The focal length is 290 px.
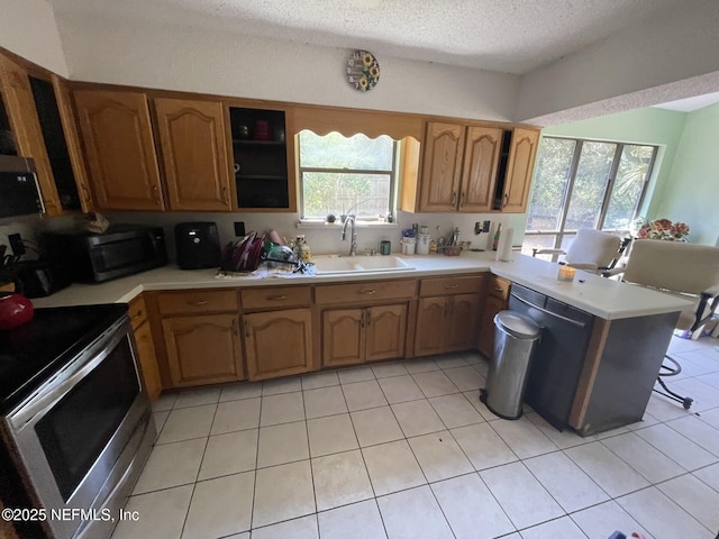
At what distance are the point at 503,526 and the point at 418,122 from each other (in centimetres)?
263

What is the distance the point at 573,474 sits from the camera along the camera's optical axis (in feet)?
5.39

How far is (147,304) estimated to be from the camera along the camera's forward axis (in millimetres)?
1884

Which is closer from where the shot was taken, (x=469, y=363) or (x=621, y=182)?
(x=469, y=363)

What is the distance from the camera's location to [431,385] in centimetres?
234

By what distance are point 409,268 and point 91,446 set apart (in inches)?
79.0

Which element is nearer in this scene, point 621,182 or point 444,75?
point 444,75

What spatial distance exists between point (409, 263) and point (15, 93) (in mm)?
2538

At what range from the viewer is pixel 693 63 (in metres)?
1.52

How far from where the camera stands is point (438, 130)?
243 cm

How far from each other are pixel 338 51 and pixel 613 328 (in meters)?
2.59

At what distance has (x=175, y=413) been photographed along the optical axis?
6.53 feet

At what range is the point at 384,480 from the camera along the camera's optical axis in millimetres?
1583

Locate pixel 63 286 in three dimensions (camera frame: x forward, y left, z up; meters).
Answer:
(1.71, 1.74, -0.10)

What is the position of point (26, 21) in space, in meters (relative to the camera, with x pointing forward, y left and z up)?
(1.55, 1.78, 1.32)

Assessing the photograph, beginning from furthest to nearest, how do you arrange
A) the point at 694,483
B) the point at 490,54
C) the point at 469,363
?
the point at 469,363, the point at 490,54, the point at 694,483

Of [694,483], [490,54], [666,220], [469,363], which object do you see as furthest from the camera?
[666,220]

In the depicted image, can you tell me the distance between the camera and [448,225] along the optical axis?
2945 millimetres

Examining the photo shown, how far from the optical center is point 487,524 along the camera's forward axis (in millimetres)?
1383

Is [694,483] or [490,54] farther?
[490,54]

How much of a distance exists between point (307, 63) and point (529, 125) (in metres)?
2.01

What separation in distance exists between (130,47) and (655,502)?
3.98m

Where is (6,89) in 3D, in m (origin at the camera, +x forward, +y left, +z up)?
(1.39, 1.68, 0.86)
